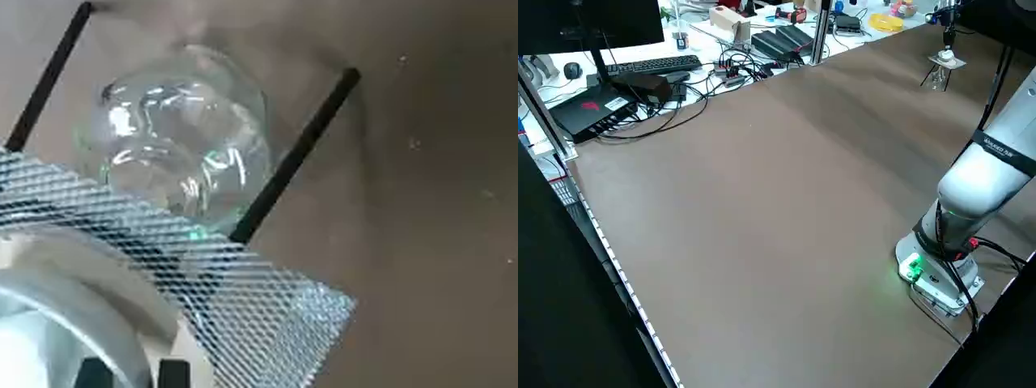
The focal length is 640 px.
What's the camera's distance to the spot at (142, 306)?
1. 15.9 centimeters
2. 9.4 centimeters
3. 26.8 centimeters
1.
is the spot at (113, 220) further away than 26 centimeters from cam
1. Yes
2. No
2.
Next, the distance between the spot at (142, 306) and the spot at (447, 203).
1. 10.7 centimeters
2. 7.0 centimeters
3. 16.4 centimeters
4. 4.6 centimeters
3.
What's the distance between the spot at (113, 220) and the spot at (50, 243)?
2.0 centimeters
